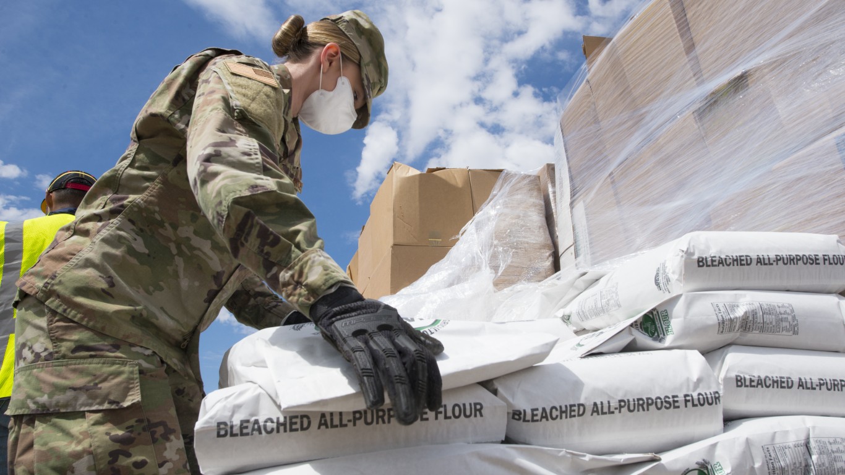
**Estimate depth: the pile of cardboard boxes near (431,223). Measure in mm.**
2834 mm

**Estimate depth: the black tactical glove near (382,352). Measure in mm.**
877 mm

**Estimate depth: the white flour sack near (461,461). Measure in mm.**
1009 mm

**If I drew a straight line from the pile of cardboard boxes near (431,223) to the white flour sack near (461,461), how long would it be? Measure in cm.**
185.9 cm

